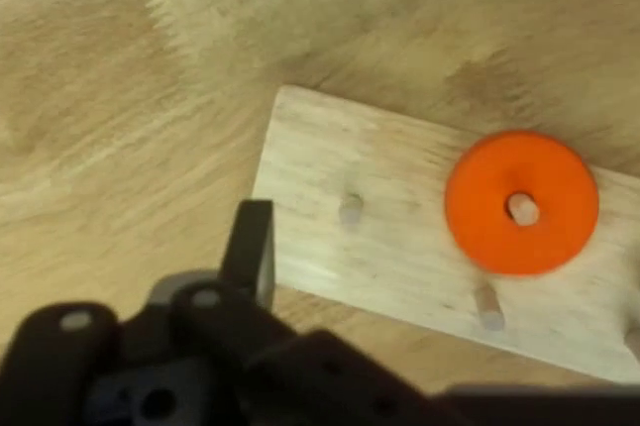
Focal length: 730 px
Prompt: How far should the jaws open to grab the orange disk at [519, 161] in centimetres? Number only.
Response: 3.9

